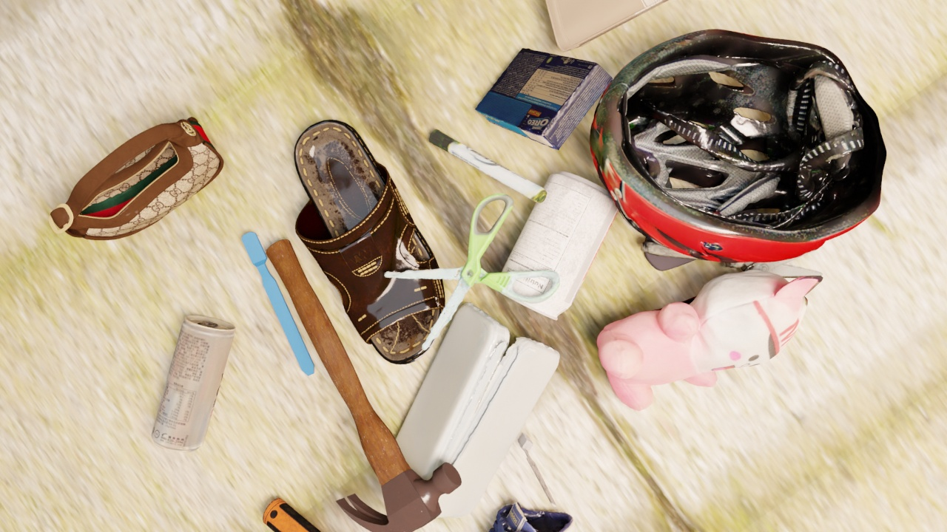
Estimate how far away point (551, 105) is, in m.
0.64
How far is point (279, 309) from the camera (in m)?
0.73
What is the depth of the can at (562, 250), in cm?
68.7
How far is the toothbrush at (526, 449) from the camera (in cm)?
64.2
